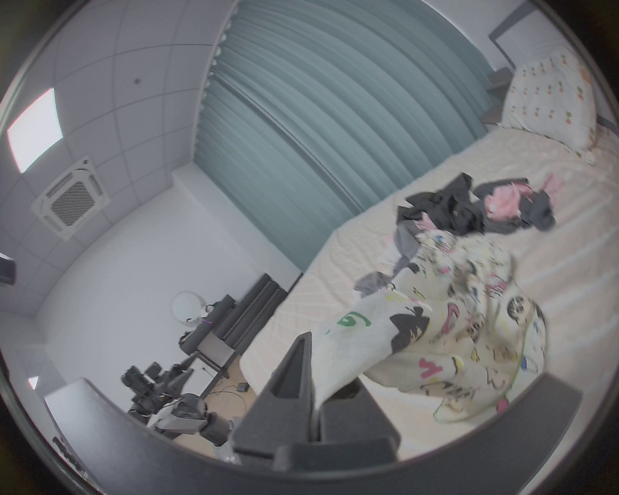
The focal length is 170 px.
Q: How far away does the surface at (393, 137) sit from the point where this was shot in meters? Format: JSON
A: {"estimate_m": 1.08}
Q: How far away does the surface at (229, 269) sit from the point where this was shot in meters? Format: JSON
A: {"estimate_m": 2.60}
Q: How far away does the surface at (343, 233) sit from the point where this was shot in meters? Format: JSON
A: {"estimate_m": 1.39}
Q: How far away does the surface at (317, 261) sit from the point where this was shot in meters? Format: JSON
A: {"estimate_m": 1.34}
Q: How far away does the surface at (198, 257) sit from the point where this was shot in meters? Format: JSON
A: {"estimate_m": 2.38}
